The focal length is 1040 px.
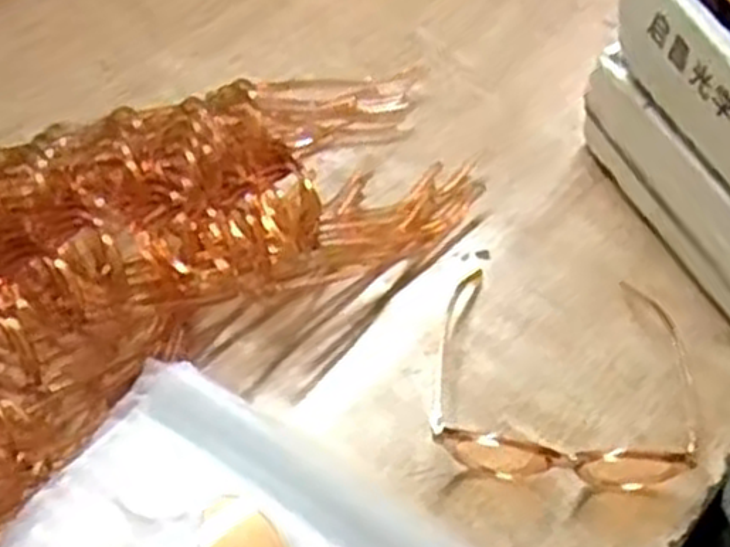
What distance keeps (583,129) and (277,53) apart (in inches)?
10.02

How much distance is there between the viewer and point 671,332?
65.4 centimetres

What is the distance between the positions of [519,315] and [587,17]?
1.038ft

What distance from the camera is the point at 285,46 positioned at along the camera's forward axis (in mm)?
855

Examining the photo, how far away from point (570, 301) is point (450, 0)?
1.126 feet

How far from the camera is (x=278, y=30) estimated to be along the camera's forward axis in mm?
865

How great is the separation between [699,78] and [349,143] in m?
0.252

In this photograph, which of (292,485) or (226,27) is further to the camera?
(226,27)

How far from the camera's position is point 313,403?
623 mm

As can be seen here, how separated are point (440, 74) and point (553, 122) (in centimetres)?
10.2

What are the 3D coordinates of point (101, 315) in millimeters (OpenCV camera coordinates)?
(-150, 24, 590)

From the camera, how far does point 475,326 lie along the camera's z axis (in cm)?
67.4

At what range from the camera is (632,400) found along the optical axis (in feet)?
2.059

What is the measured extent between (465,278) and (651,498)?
0.183m

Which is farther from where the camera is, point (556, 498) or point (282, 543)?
point (556, 498)

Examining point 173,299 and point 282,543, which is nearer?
point 282,543

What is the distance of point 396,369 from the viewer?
641 mm

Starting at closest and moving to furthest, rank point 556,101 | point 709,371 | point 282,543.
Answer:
1. point 282,543
2. point 709,371
3. point 556,101

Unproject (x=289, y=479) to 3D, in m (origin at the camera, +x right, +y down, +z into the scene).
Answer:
(-0.037, 0.102, 0.514)

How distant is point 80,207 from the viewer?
0.614 metres

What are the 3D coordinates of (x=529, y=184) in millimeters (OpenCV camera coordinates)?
(118, -63, 751)

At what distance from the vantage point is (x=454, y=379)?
641 millimetres

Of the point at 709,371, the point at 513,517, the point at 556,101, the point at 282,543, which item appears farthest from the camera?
the point at 556,101
